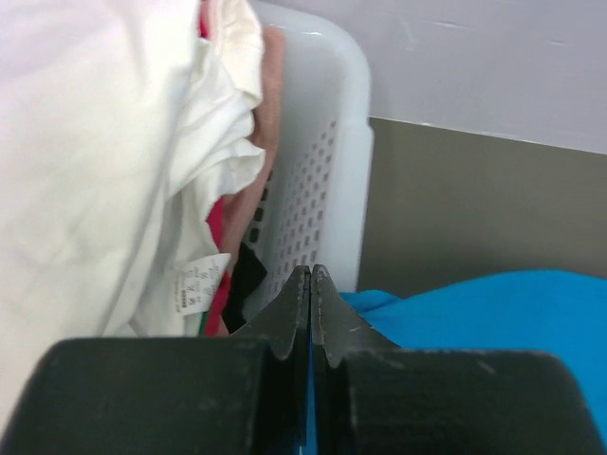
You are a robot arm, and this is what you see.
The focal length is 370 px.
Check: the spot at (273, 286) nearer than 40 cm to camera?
Yes.
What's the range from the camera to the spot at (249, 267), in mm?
240 mm.
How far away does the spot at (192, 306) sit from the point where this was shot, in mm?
155 mm.
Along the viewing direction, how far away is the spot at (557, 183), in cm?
30.5 cm.
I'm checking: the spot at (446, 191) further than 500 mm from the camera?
No.
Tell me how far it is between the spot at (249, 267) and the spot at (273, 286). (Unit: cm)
2.2 cm.
